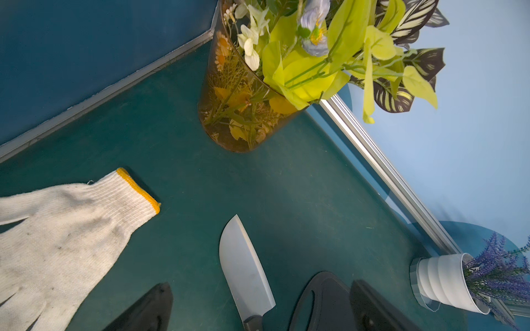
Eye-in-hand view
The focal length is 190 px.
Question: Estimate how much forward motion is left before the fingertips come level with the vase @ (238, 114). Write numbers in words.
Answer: Twenty-two centimetres.

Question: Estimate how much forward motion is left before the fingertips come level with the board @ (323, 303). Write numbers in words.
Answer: Fifteen centimetres.

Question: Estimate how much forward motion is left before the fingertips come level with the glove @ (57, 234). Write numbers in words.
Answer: Nine centimetres.

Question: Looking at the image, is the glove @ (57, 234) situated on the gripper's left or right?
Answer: Left.

